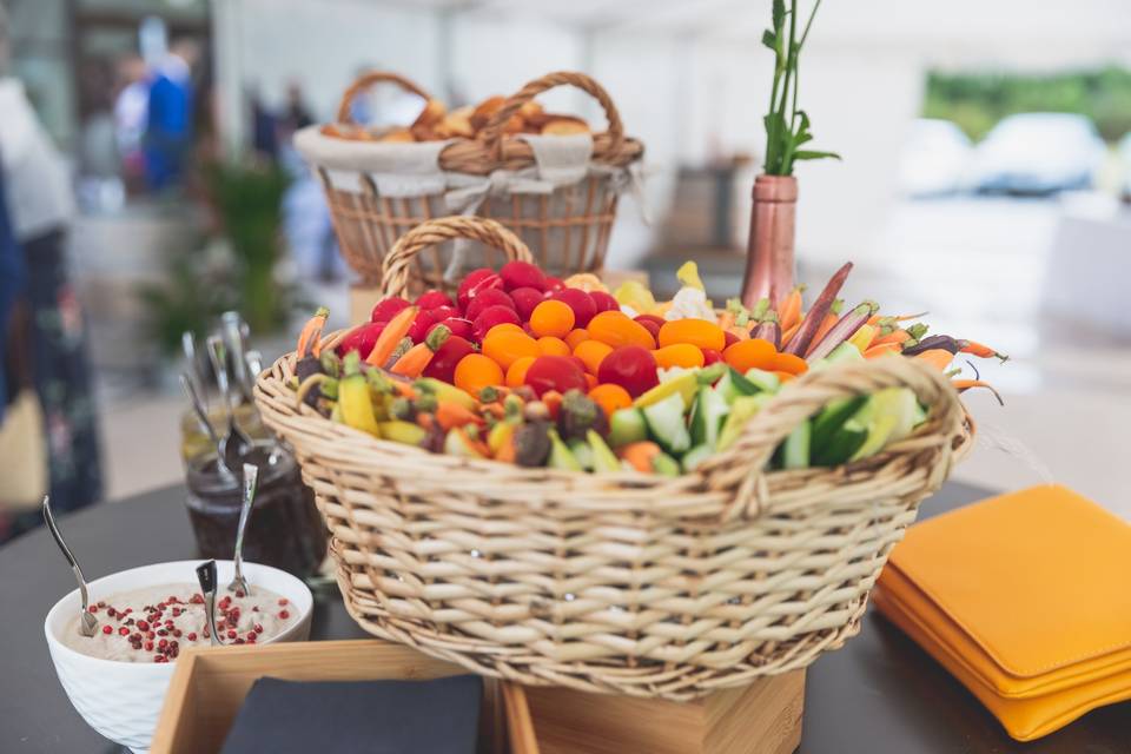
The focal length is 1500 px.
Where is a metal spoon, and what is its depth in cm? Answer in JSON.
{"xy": [87, 615], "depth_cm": 101.0}
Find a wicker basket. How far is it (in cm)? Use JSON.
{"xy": [615, 538], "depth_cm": 85.3}
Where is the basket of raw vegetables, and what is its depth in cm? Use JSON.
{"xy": [609, 471], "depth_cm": 86.7}
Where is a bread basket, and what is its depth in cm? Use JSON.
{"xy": [475, 185], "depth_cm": 135.6}
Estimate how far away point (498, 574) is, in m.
0.879
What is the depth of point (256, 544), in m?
1.167
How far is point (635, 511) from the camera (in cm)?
84.3
